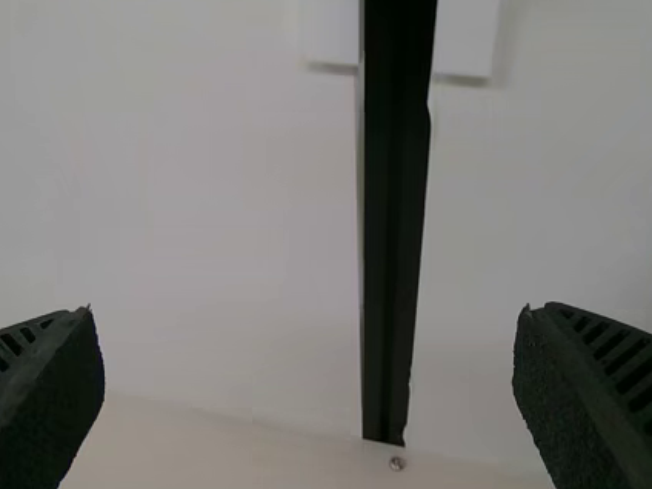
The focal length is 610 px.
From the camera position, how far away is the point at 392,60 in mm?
325

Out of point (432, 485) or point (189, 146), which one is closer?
point (189, 146)

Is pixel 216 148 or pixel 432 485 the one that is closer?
pixel 216 148

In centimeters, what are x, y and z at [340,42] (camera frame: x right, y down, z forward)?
(0.8, -10.5, 32.3)

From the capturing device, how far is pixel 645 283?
0.37 meters

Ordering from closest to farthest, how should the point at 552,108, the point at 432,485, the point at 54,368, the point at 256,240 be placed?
the point at 54,368
the point at 552,108
the point at 256,240
the point at 432,485

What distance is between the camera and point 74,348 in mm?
104

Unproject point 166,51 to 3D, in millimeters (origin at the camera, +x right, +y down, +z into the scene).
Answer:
(-93, -113, 366)

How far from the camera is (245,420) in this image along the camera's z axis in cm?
57.5

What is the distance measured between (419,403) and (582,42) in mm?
316

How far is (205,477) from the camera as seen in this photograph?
52.7cm

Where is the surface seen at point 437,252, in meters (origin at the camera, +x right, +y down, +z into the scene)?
(0.074, 0.006, 0.398)

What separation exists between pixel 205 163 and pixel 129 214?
0.288ft

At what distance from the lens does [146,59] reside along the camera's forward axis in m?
0.37

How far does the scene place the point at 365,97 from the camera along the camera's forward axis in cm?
34.5

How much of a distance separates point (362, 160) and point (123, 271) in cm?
23.8

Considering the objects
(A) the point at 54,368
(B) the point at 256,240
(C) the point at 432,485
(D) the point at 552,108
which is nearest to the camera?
(A) the point at 54,368

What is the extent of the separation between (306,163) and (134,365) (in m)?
0.31

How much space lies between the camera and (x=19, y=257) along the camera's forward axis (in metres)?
0.53

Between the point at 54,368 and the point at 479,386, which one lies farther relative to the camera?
the point at 479,386

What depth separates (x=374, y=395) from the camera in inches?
20.09

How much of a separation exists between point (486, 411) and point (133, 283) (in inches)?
12.24

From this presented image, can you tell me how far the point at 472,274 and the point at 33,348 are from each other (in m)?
0.34
